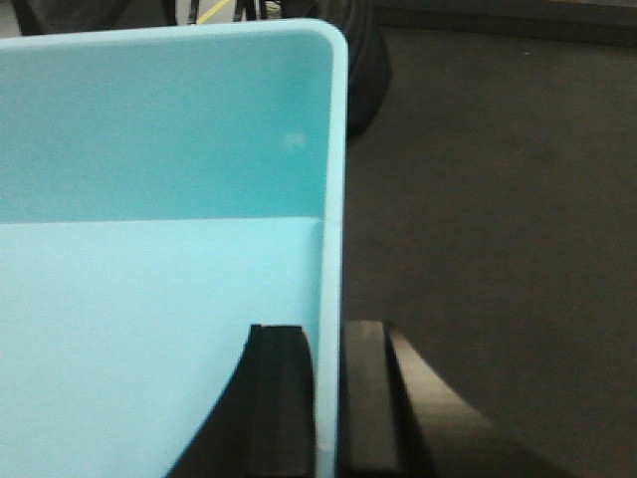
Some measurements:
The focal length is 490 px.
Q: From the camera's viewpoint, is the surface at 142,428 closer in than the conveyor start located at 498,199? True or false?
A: True.
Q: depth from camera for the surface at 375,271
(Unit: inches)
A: 24 inches.
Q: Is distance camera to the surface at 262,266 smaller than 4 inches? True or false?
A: False.
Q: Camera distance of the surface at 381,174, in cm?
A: 73 centimetres.
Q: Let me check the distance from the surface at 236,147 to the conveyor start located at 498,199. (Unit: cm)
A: 55 centimetres.
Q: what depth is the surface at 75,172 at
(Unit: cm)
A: 24 centimetres.
